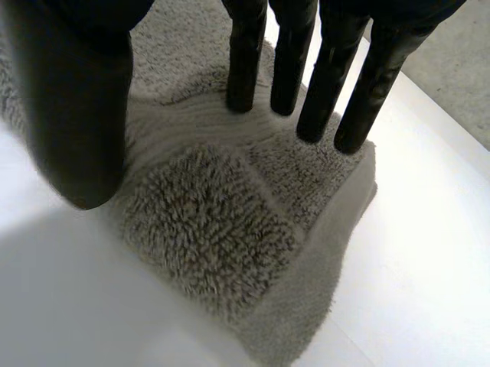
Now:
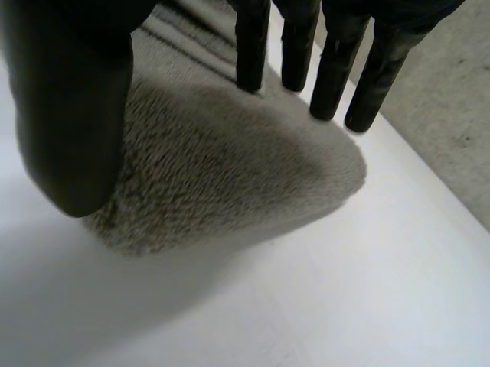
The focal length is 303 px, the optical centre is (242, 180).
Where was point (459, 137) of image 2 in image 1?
out of view
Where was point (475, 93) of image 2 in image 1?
out of view
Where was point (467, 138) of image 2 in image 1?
out of view
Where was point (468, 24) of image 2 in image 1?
out of view
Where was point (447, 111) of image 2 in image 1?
out of view
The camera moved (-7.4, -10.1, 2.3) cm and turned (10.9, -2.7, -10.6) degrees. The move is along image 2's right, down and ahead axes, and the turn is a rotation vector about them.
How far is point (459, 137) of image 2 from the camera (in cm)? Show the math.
Match in image 1: out of view, so can't triangulate
Depth ≈ 53.6 cm
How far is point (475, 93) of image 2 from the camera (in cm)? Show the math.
Match in image 1: out of view, so can't triangulate
Depth ≈ 51.3 cm
